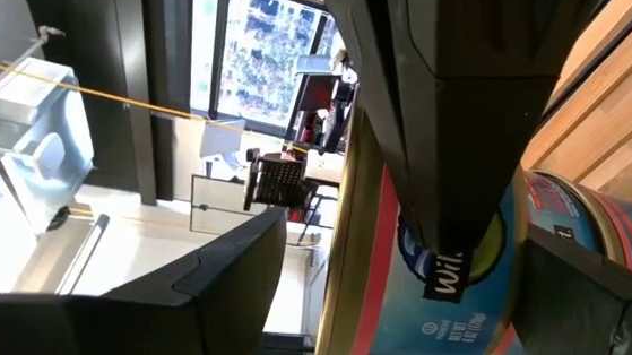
[request] Is the tool tip left of the blue-and-red labelled tin at (x=465, y=287)? Write 1 for yes and 0 for no.
[reply] 1
